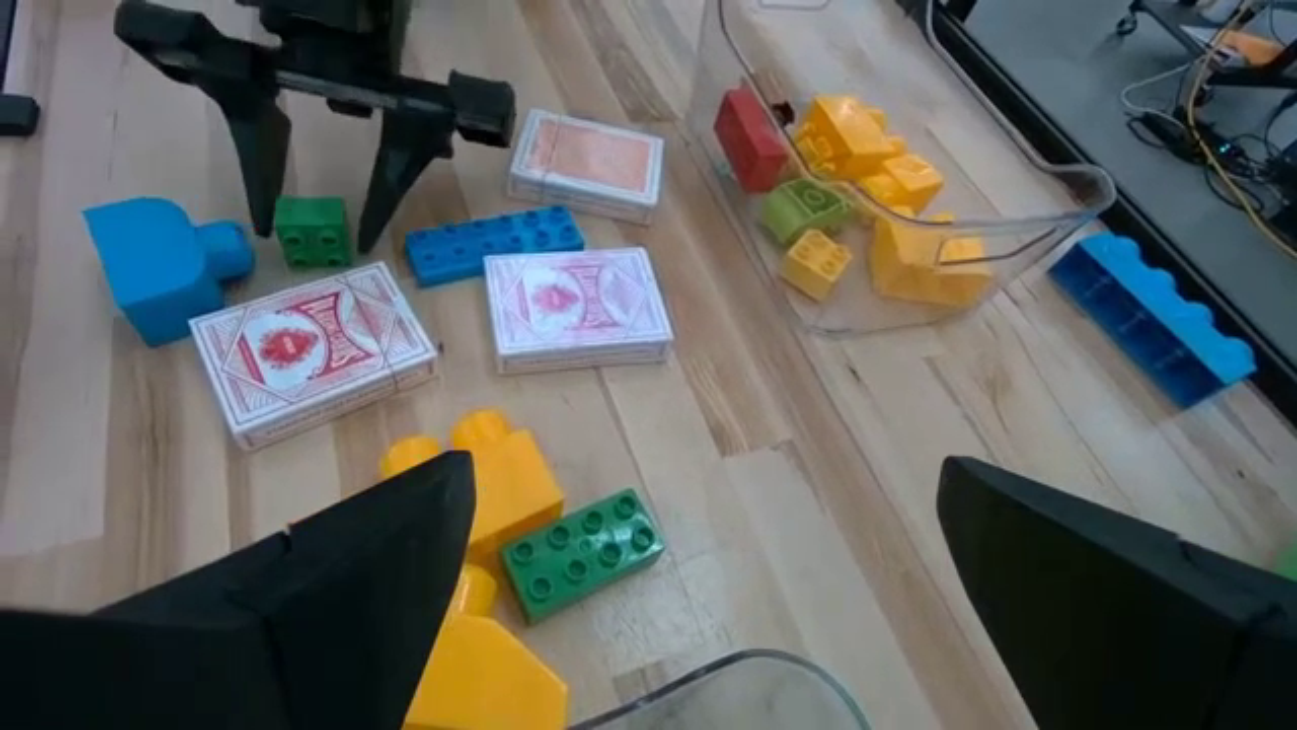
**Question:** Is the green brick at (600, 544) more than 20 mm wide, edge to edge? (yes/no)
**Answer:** Yes.

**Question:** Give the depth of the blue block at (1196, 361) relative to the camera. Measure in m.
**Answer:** That's 0.415 m.

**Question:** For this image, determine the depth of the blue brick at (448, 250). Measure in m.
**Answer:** About 0.363 m from the camera.

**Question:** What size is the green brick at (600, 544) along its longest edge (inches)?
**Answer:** I'd guess 2.5 in.

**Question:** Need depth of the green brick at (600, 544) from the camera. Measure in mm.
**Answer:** It's 281 mm away.

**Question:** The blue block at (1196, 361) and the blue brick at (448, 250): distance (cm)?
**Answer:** Estimated: 46.4 cm.

